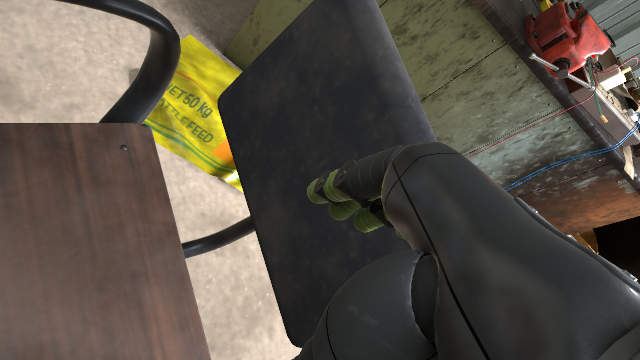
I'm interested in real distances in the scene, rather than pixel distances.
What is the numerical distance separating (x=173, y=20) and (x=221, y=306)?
96.4cm

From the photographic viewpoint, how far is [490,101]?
124.7cm

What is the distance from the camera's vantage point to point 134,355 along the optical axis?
51.9 centimetres

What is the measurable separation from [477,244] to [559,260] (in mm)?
16

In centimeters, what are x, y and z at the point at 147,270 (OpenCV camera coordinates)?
(-25.0, 13.1, 56.9)

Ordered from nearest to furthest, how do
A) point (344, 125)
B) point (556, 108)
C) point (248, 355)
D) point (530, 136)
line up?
point (344, 125) < point (248, 355) < point (556, 108) < point (530, 136)

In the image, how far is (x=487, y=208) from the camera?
9.7cm

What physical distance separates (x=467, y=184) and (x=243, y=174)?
485mm

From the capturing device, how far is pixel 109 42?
117.2 centimetres

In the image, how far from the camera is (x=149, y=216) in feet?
1.97

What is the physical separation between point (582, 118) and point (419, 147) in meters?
1.31

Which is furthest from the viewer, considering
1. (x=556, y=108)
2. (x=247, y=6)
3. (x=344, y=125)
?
(x=247, y=6)

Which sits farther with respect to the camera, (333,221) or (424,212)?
(333,221)

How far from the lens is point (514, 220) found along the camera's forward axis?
0.09 m

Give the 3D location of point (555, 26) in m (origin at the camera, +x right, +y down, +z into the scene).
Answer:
(0.634, -0.414, 1.059)

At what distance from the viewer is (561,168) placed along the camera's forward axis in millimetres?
1352

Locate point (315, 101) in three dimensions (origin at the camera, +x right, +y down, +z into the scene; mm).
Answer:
(-5, -94, 471)

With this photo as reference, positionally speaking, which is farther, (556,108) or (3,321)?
(556,108)

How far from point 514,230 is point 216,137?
124.4 centimetres

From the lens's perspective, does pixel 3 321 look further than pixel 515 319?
Yes

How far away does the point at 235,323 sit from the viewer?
3.520 feet

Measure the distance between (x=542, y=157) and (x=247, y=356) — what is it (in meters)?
1.14

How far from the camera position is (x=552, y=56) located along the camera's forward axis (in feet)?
3.36
